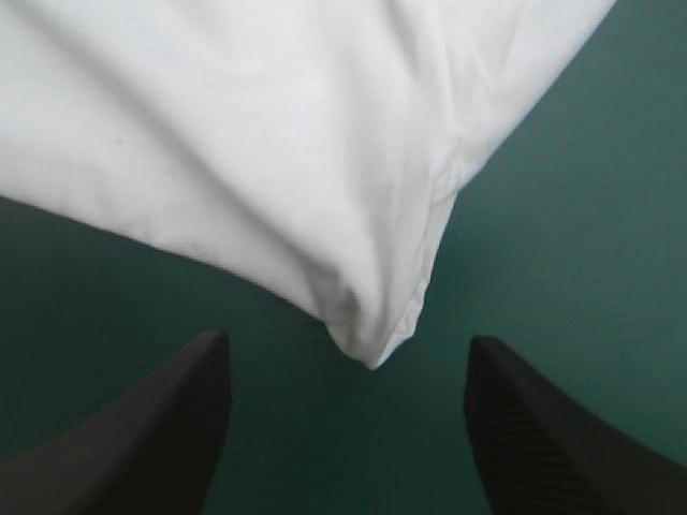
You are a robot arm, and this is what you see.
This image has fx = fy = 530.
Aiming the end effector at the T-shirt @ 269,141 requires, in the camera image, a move up.
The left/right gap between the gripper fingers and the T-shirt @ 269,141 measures 0.03 m to the left.
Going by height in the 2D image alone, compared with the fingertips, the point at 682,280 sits higher.
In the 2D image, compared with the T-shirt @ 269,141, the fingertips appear lower.
